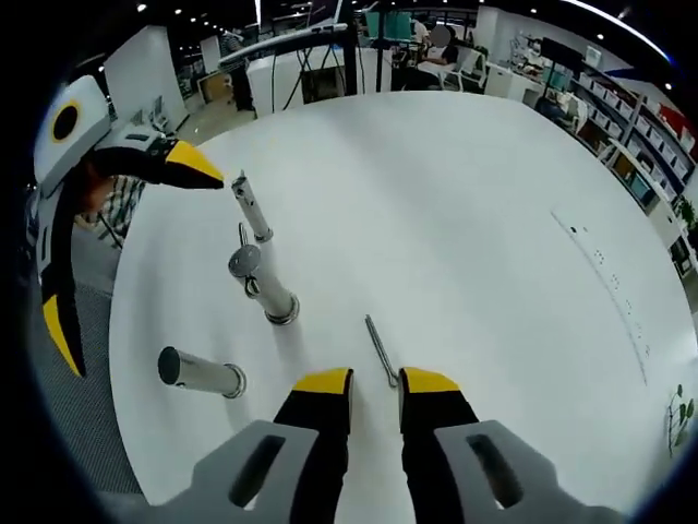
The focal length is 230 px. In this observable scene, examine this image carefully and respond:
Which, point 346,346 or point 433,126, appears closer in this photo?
point 346,346

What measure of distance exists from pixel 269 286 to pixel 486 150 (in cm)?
36.2

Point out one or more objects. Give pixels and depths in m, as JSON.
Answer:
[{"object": "loose cotter pin", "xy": [381, 349], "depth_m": 0.145}]

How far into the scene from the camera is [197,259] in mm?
188

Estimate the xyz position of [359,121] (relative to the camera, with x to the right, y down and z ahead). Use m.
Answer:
(-0.006, -0.242, 0.330)

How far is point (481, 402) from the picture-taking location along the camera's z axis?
123 mm

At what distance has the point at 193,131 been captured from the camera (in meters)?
2.294

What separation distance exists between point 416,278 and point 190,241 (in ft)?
0.771

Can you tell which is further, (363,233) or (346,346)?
(363,233)

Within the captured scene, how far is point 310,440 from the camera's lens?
0.053 metres

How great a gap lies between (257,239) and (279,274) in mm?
44

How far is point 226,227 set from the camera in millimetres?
209

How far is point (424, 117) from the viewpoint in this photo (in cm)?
35.0

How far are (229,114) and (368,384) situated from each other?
12.598 feet

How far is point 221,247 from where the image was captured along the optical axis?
0.640 ft

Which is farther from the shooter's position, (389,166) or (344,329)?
(389,166)

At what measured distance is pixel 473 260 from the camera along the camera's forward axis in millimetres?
184

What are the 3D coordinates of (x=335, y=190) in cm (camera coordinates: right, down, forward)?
(-2.9, -8.0, 23.2)
